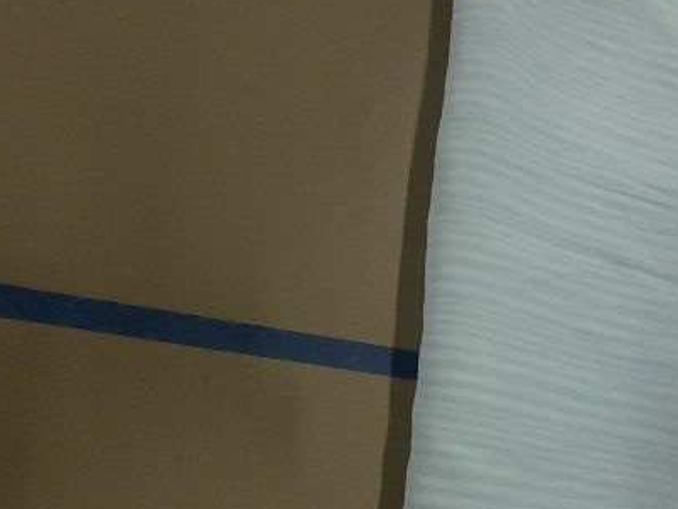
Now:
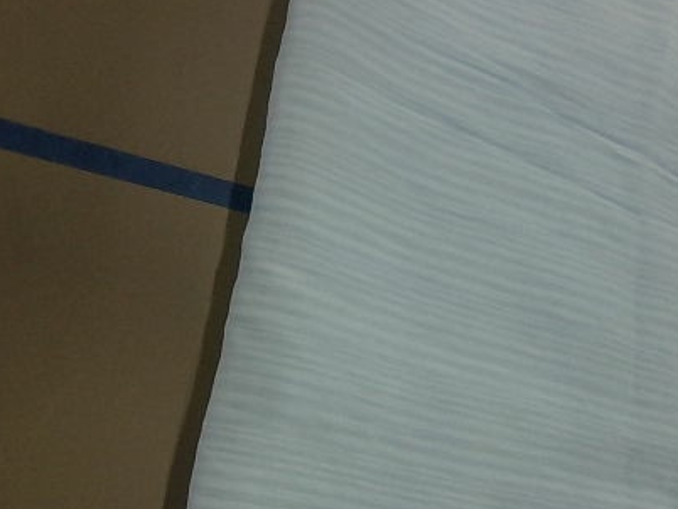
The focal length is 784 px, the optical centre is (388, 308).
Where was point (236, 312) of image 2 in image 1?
[416, 499]
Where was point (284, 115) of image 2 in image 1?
[446, 278]
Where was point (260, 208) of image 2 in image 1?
[431, 382]
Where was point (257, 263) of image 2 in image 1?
[434, 443]
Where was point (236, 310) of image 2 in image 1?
[416, 497]
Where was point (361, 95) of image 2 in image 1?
[520, 244]
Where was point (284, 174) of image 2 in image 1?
[452, 342]
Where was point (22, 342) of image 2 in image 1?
out of view
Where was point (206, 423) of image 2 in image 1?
out of view
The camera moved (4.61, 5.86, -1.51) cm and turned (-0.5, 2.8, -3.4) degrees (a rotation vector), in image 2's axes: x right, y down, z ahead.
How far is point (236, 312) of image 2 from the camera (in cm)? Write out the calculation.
Match in image 1: (416, 499)
Lens distortion: small
With the camera's turn undone = (416, 499) rotated by (0.5, -2.8, 3.4) degrees = (367, 492)
Shift in y = 492 − 312 = 180 px
Pixels from centre = 492 − 308 = 184 px
Depth = (focal length × move down − pixels from centre × move ahead) / shift = (784 × 5.86 − 184 × (-1.51)) / 180 = (4594.24 − (-277.84)) / 180 = 4872.08 / 180 = 27.1 cm
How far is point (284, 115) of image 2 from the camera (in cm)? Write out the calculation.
Match in image 1: (446, 278)
Lens distortion: small
With the camera's turn undone = (446, 278) rotated by (0.5, -2.8, 3.4) degrees = (409, 274)
Shift in y = 274 − 115 = 159 px
Pixels from centre = 274 − 308 = -34 px
Depth = (focal length × move down − pixels from centre × move ahead) / shift = (784 × 5.86 − (-34) × (-1.51)) / 159 = (4594.24 − 51.34) / 159 = 4542.9 / 159 = 28.6 cm
